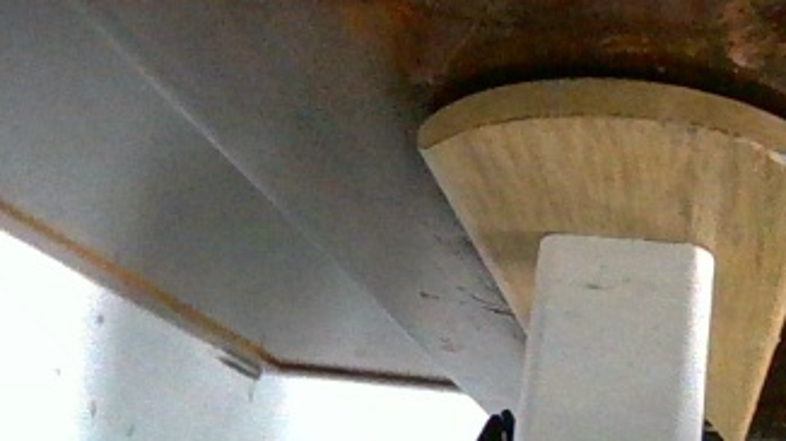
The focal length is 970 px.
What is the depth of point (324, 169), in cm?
8.8
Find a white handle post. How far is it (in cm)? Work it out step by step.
Location: (611, 415)
Endpoints: (515, 430), (701, 436)
Size in the image = sqrt((701 - 515)**2 + (436 - 430)**2) = 186 px
Real size ~ 1.4 cm
Depth = focal length * real size / size in the image = 970 * 1.4 / 186 = 7.3 cm
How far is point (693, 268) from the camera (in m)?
0.074
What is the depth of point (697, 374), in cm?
7.3
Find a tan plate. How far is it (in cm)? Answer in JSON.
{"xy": [625, 150], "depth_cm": 6.5}
